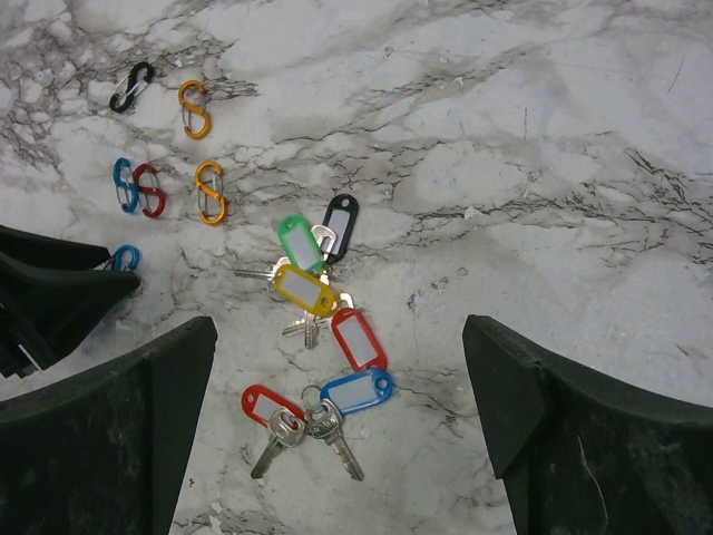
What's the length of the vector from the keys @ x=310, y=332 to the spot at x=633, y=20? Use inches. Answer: 10.8
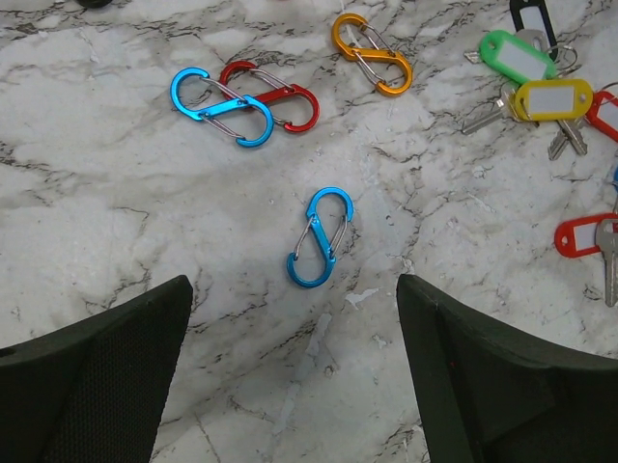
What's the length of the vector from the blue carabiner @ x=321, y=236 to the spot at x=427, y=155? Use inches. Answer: 3.0
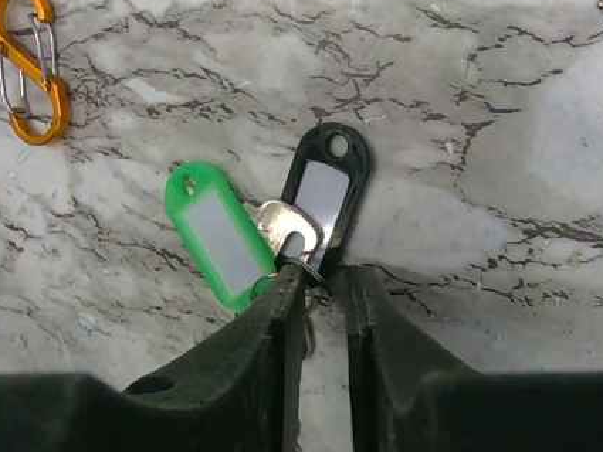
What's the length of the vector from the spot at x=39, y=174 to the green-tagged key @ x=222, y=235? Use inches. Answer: 3.0
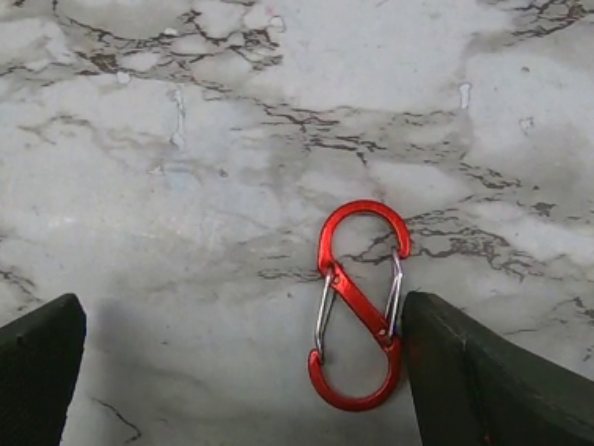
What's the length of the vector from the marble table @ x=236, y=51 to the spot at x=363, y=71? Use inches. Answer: 1.3
